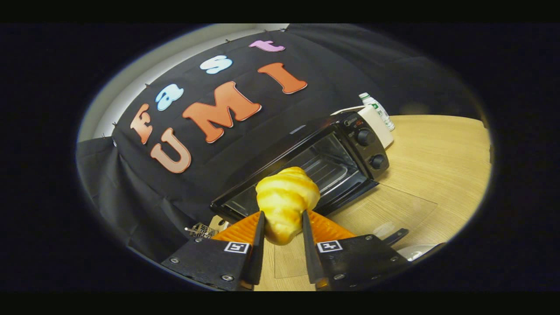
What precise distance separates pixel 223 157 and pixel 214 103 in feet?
1.194

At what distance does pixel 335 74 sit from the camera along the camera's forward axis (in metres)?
0.689

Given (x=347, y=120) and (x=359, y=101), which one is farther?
(x=359, y=101)

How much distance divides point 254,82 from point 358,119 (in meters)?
0.696

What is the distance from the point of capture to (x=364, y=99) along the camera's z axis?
15.01 inches

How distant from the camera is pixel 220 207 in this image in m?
0.230

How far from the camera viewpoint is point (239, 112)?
71.1 centimetres

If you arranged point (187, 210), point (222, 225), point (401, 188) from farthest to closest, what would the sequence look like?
point (187, 210), point (222, 225), point (401, 188)

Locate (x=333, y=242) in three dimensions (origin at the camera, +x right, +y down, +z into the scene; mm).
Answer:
(30, 54, 69)

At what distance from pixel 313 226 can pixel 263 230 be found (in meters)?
0.041

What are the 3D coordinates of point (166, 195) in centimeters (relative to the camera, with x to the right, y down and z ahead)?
(-89.7, 28.6, 79.6)

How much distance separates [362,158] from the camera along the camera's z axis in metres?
0.225

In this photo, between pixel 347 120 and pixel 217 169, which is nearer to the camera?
pixel 347 120

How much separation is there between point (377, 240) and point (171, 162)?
1.048 metres

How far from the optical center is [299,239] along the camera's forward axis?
0.261 metres

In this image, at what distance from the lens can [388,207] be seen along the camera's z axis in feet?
0.622

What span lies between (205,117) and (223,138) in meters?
0.185

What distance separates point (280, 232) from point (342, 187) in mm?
188

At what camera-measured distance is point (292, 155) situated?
0.754 feet

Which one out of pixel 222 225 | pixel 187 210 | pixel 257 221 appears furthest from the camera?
pixel 187 210

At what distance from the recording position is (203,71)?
594 millimetres

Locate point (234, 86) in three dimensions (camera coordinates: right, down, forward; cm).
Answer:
(-27.7, -49.0, 65.8)

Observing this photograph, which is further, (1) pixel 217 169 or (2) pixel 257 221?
(1) pixel 217 169
